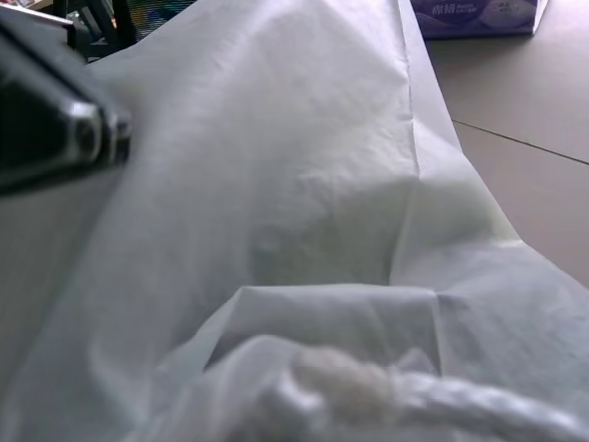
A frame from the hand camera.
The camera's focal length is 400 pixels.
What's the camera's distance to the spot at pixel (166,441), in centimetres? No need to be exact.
15 centimetres
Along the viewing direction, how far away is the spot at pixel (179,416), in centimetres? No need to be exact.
15 centimetres
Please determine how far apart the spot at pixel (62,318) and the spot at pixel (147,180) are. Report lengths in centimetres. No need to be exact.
6 centimetres
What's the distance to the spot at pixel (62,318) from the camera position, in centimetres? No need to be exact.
15 centimetres
